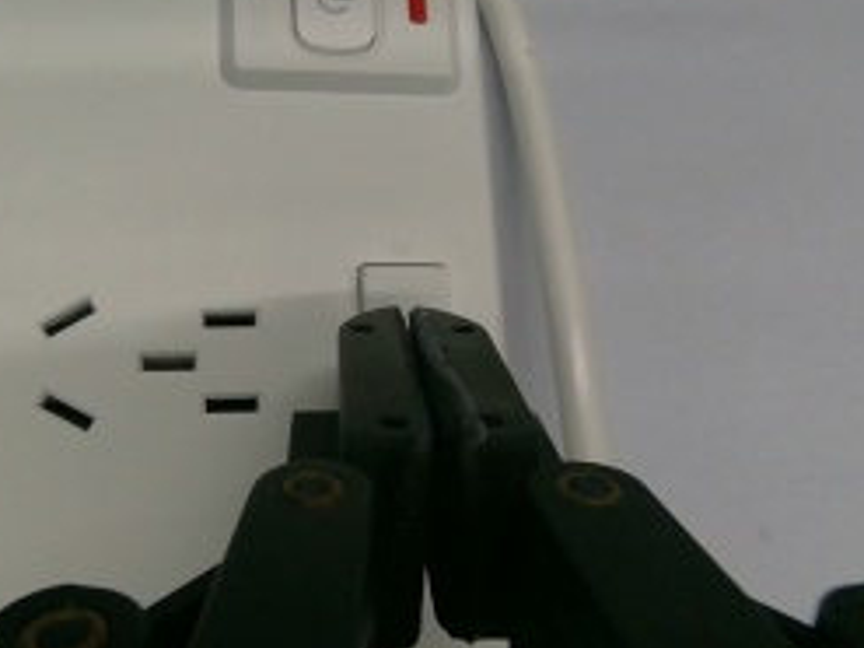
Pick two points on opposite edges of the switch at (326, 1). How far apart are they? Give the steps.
Actual size ≈ 1.2 cm
Opposite edges: (295, 1), (372, 1)
Apparent size = 372 - 295 = 77 px
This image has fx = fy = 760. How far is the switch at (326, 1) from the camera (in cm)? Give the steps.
Depth = focal length · actual size / apparent size = 760 · 1.2 / 77 = 11.8 cm
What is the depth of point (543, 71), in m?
0.155
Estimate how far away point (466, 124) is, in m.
0.124
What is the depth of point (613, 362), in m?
0.147
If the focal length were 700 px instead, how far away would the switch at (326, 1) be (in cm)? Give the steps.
Depth = focal length · actual size / apparent size = 700 · 1.2 / 77 = 10.9 cm
